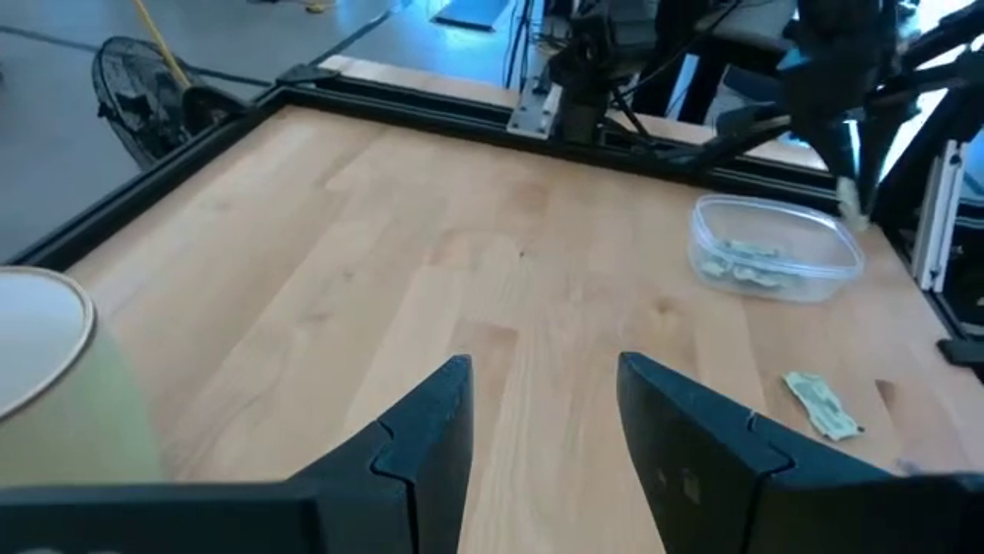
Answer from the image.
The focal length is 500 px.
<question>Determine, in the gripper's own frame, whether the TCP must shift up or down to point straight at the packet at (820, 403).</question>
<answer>Down</answer>
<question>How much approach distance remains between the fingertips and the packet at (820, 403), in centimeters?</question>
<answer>22.7 cm</answer>
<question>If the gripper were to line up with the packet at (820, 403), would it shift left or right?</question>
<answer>Right</answer>
